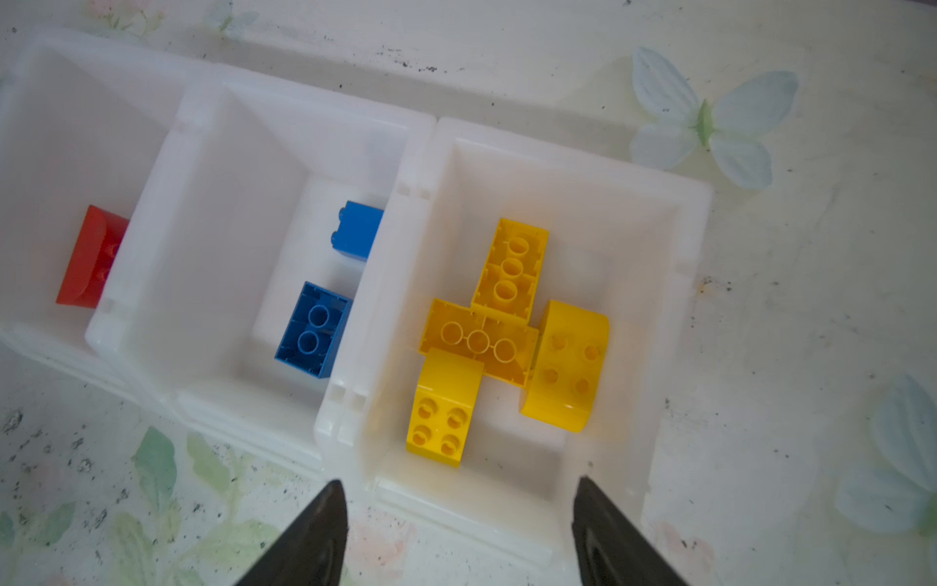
The real width of the yellow lego at pixel (450,377) is roughly 3 cm.
The overall length of the yellow lego at pixel (450,377) works out to 5 cm.
Measured from the camera, the yellow brick at pixel (505,289) is 19 cm away.
When the blue brick at pixel (307,350) and the yellow lego at pixel (450,377) are compared by distance to the camera, the closer is the yellow lego.
